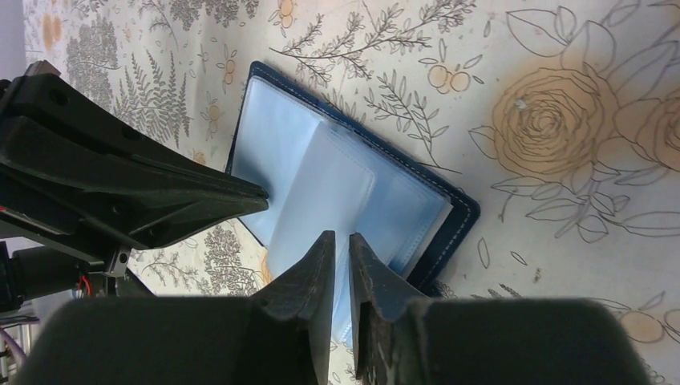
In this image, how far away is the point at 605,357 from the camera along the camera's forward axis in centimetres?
3.0

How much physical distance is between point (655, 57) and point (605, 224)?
0.183 feet

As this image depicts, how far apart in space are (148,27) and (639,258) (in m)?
0.364

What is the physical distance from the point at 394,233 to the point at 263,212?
0.306ft

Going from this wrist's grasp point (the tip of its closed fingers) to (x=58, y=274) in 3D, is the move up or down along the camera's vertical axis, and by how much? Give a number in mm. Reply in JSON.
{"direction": "down", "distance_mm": 78}

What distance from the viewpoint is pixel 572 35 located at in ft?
0.395

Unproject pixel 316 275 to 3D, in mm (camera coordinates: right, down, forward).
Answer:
(-7, 22, 95)

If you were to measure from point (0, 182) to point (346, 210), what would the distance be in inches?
5.94

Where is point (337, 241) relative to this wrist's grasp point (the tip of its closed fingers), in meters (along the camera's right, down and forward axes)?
(-0.002, 0.006, 0.034)

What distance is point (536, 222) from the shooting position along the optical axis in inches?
5.28

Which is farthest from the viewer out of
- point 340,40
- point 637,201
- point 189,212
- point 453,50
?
point 189,212

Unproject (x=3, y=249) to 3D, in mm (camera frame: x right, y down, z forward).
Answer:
(-401, 62, 406)

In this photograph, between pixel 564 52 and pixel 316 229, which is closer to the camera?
pixel 564 52

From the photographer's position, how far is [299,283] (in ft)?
0.289

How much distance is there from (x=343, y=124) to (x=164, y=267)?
24.8 cm

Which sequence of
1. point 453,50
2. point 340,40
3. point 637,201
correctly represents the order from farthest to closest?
point 340,40
point 453,50
point 637,201

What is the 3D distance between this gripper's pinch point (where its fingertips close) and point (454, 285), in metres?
0.056

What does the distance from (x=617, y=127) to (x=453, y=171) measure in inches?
2.29

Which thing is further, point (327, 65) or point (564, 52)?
point (327, 65)

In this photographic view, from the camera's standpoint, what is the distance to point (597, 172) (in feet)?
0.395

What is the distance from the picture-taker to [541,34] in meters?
0.126

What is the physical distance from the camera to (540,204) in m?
0.132

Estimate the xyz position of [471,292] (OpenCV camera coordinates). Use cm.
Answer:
(5.7, 4.2, 15.2)

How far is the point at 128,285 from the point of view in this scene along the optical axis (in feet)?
1.255

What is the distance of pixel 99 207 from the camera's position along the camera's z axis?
17.9cm

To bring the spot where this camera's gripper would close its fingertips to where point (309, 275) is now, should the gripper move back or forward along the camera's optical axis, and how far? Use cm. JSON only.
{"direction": "back", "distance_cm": 5.4}

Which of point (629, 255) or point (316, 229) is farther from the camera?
point (316, 229)
